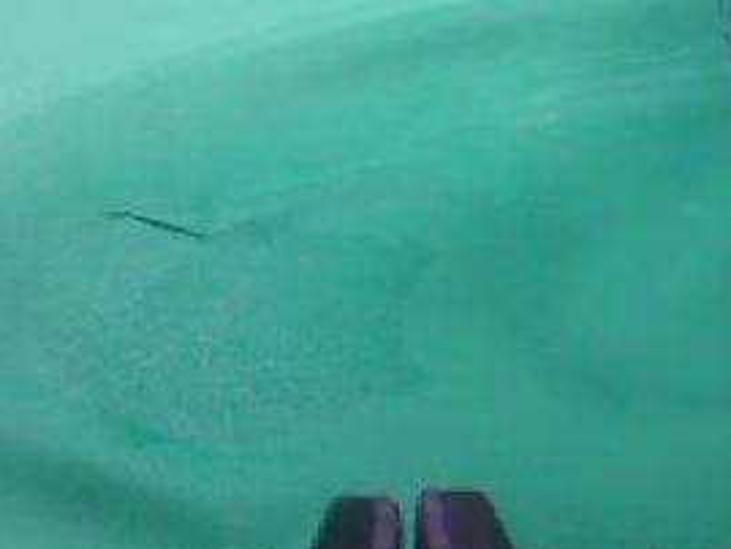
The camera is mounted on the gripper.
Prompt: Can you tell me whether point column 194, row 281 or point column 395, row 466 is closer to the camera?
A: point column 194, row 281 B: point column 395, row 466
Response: B

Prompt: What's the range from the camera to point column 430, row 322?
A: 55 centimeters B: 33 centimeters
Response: B

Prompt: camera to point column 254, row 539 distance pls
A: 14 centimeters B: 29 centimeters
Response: B

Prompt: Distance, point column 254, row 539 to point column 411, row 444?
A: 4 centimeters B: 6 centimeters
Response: A

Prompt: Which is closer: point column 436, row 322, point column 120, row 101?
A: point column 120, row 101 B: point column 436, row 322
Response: B

